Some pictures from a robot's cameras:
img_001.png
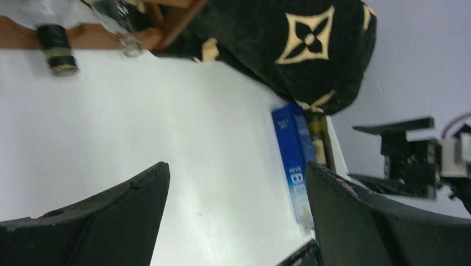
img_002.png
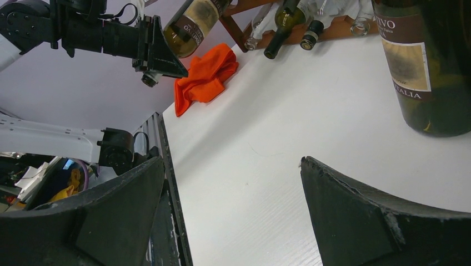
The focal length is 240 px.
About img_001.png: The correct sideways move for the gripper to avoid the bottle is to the right.
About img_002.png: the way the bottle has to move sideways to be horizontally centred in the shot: left.
